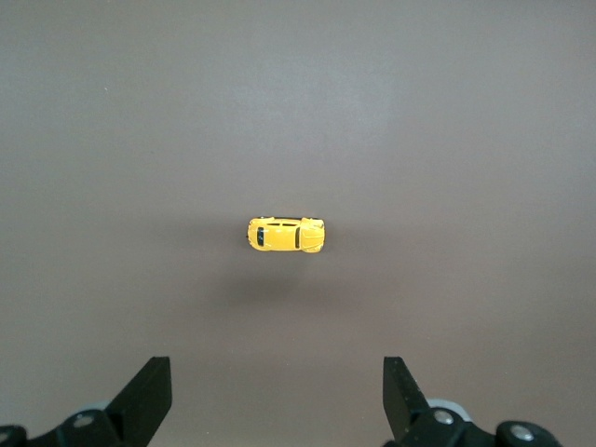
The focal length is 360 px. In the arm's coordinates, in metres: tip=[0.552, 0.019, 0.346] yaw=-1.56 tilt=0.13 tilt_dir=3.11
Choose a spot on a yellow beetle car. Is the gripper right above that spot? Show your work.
Yellow beetle car: pixel (270, 233)
Where the gripper would land: (294, 222)
Offset right in the picture ≈ -0.031 m
Offset up in the picture ≈ -0.011 m
Picture right, in the arm's axes = (cos(yaw), sin(yaw)) = (cos(-1.56), sin(-1.56)) = (0.011, -1.000)
Picture up, in the arm's axes = (-sin(yaw), cos(yaw)) = (1.000, 0.011)
Move = offset right * picture right + offset up * picture up = -0.031 * (0.011, -1.000) + (-0.011) * (1.000, 0.011) = (-0.011, 0.031) m
Goal = tip + move = (0.552, 0.019) + (-0.011, 0.031) = (0.541, 0.050) m
Distance to move = sqrt((-0.011)^2 + 0.031^2) = 0.033 m
Lined up (within 0.02 m)? 0.033 >= 0.02, so no
